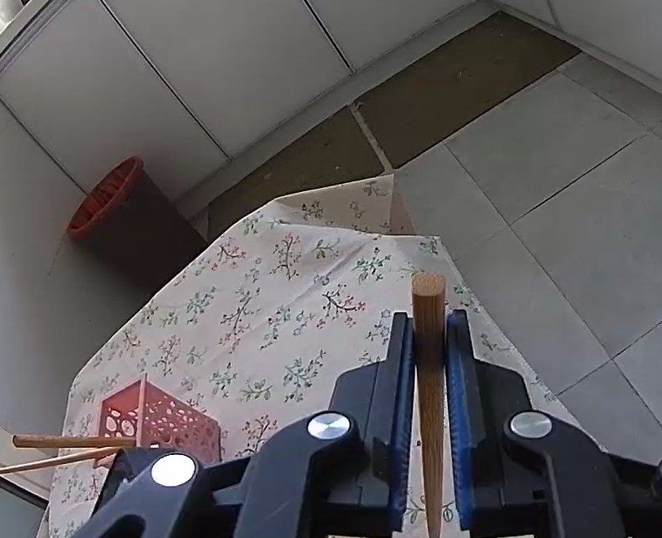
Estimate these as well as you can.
The estimated depth of the spot at pixel column 113, row 277 from the camera is 126 cm.
The distance between the lens and the spot at pixel column 153, row 142 is 127 cm.
For the spot at pixel column 622, row 442 versus the spot at pixel column 199, row 128, closer to the camera is the spot at pixel column 622, row 442.
The depth at the spot at pixel column 536, row 181 is 78 cm.
By my estimate, the spot at pixel column 213, row 25 is 110 cm from the camera.
